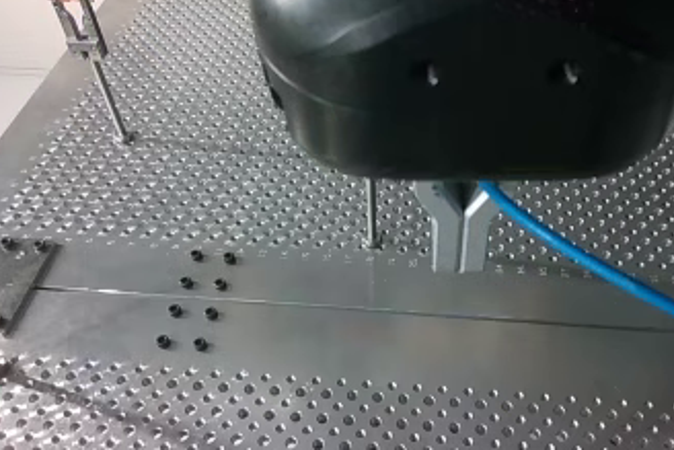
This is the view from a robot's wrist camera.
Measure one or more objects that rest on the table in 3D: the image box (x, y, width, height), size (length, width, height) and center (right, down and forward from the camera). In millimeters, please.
- thin metal post: [366, 179, 14, 70]; [15, 10, 69]; [34, -7, 568] mm

